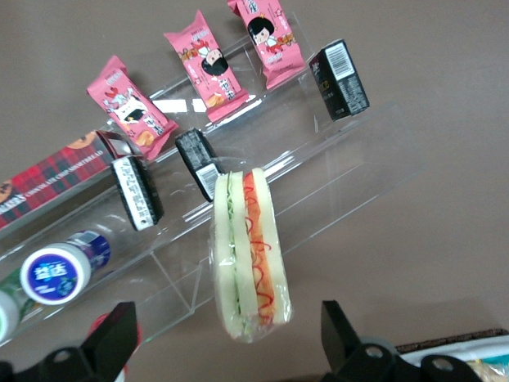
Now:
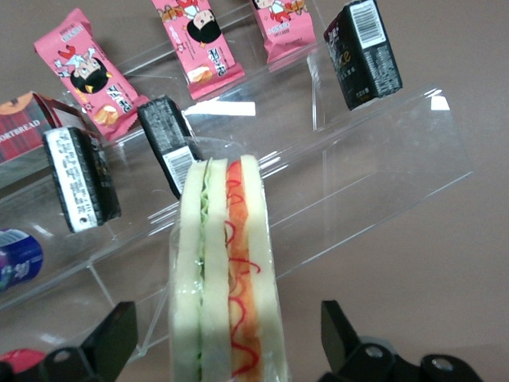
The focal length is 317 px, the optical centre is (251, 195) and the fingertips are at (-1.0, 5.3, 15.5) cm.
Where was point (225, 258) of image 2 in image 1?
[248, 242]
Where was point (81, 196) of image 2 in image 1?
[140, 205]
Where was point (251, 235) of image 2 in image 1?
[263, 226]
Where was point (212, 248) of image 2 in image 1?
[238, 235]
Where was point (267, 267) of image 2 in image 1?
[275, 246]
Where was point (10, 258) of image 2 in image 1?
[94, 251]
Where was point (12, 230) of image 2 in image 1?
[88, 231]
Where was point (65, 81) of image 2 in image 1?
[112, 115]
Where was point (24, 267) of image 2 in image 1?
[101, 258]
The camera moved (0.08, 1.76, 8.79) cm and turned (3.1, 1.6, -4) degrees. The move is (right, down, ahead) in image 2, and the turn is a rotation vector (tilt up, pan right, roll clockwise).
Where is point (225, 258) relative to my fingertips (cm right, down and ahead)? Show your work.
Same point in image 1: (248, 242)
Lens distortion: small
With the camera's turn undone = (248, 242) rotated by (-3.1, -1.6, 4) degrees = (235, 259)
Disparity in x = 235 − 225 = 10 px
Pixels from centre = 235 − 251 = -16 px
Depth = (focal length × move right − pixels from centre × move ahead) ÷ disparity = (317 × 0.08 − (-16) × 8.79) ÷ 10 = (25.36 − (-140.64)) ÷ 10 = 166 ÷ 10 = 16.6 cm
Right of the camera = (x − centre x) × depth ÷ focal length = (225 − 251) × 16.6 ÷ 317 = -1.4 cm
Down from the camera = (y − centre y) × depth ÷ focal length = (258 − 195) × 16.6 ÷ 317 = 3.3 cm
From the fingertips = (right, down, depth) − fingertips = (-1.4, 3.3, 16.6) − (-1.0, 5.3, 15.5) = (-0.4, -2.0, 1.1) cm
Would closing now pinch that exact spot? no
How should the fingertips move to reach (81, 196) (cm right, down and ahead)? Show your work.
Same point in image 1: (140, 205)
Lens distortion: small
With the camera's turn undone = (140, 205) rotated by (-3.1, -1.6, 4) degrees = (129, 214)
Disparity in x = 129 − 81 = 48 px
Pixels from centre = 129 − 251 = -122 px
Depth = (focal length × move right − pixels from centre × move ahead) ÷ disparity = (317 × 0.08 − (-122) × 8.79) ÷ 48 = (25.36 − (-1072.38)) ÷ 48 = 1097.74 ÷ 48 = 22.9 cm
Right of the camera = (x − centre x) × depth ÷ focal length = (81 − 251) × 22.9 ÷ 317 = -12.3 cm
Down from the camera = (y − centre y) × depth ÷ focal length = (196 − 195) × 22.9 ÷ 317 = 0.1 cm
From the fingertips = (right, down, depth) − fingertips = (-12.3, 0.1, 22.9) − (-1.0, 5.3, 15.5) = (-11.3, -5.2, 7.4) cm
Would closing now pinch that exact spot? no
